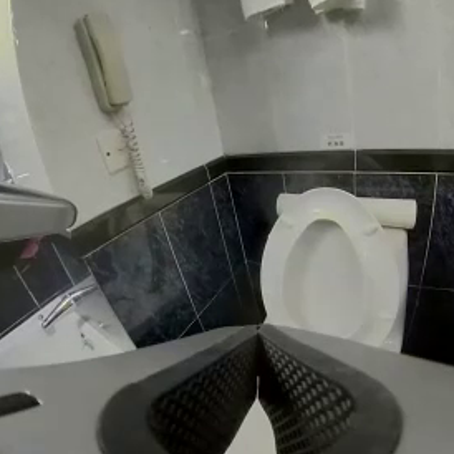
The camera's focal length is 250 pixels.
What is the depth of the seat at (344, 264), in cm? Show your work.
Real size ≈ 33.0 cm
Edges: (266, 247), (400, 277)
Apparent size = √((400 - 266)² + (277 - 247)²) = 137 px
Depth = focal length · real size / apparent size = 250 · 33.0 / 137 = 60.2 cm
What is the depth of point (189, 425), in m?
0.061
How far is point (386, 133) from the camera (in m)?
0.621
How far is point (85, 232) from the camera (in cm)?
47.9
